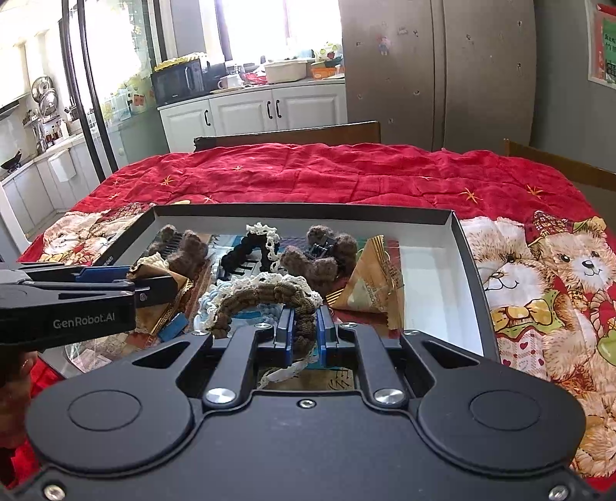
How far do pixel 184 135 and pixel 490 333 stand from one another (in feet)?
6.887

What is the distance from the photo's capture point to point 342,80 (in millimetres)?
1393

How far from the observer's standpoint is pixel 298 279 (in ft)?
0.508

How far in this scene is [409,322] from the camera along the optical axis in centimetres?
18.2

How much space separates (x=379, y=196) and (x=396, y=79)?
3.262 ft

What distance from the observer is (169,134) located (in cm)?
183.4

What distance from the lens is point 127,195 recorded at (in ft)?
1.416

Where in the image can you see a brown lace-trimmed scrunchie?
(270, 299)

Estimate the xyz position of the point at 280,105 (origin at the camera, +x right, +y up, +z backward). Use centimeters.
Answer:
(-15.1, 81.3, -156.2)

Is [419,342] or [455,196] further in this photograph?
[455,196]

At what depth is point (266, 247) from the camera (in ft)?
0.729

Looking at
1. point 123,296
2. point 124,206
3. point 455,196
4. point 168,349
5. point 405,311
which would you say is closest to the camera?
point 168,349

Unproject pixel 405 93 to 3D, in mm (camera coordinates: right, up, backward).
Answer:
(431, 639, -1065)

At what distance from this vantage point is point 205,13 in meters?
1.558

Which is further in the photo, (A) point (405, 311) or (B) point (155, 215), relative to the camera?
(B) point (155, 215)

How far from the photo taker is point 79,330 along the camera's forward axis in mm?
92

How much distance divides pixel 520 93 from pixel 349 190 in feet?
3.981

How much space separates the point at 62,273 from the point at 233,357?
173 millimetres
